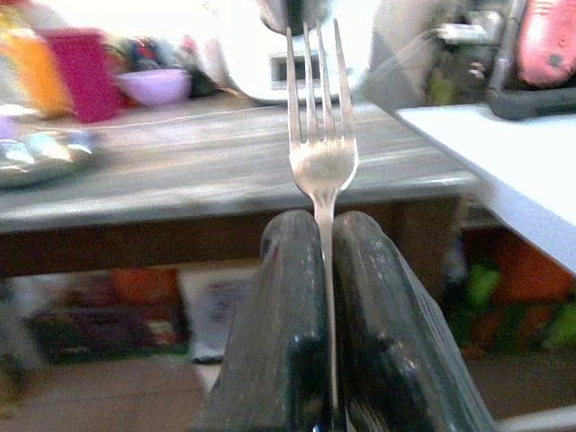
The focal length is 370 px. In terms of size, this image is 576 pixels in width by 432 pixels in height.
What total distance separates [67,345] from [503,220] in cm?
110.2

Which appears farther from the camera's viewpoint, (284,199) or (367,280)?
(284,199)

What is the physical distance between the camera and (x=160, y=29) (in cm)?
87.0

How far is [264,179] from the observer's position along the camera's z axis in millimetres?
391

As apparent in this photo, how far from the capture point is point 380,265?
7.0cm

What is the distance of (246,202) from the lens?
1.169 ft

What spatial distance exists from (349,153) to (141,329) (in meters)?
1.026

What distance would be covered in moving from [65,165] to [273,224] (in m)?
0.424

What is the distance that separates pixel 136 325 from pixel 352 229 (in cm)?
104.2

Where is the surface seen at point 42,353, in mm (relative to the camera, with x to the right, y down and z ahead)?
(-682, 394, 1015)

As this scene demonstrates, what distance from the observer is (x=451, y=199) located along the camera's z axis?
0.368 m

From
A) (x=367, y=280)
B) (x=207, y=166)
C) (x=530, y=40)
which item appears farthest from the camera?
(x=530, y=40)

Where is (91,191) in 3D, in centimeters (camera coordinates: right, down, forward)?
(-21.2, -2.2, 39.3)

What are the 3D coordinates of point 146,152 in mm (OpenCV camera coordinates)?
(-191, -80, 493)

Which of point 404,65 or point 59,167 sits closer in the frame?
point 59,167

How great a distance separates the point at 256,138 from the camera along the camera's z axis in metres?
0.523

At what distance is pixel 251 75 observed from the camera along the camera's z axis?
0.733 metres

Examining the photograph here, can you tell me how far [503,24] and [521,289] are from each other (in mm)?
562

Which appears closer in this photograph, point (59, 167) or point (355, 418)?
point (355, 418)

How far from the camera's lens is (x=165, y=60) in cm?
89.8

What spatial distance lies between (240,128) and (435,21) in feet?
1.824

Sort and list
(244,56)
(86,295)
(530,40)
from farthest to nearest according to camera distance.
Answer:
(86,295), (244,56), (530,40)

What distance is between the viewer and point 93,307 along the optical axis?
0.951 metres
